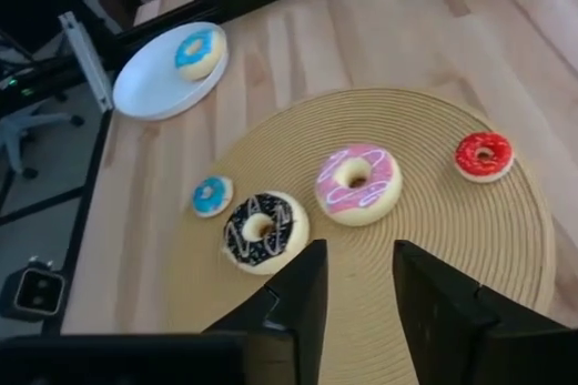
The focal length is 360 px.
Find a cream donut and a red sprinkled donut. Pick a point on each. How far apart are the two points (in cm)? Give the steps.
Cream donut: pixel (358, 183), depth ≈ 35.2 cm
Red sprinkled donut: pixel (484, 156), depth ≈ 32.4 cm
Offset in the image plane ≈ 11.4 cm
Depth offset = 35.2 − 32.4 = 2.8 cm
Distance = √(offset in the image plane² + depth offset²) = √(11.4² + 2.8²) = 11.7 cm
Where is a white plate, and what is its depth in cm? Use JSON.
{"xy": [153, 93], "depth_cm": 53.9}
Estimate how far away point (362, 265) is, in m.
0.316
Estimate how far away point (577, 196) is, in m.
0.293
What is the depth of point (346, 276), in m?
0.316
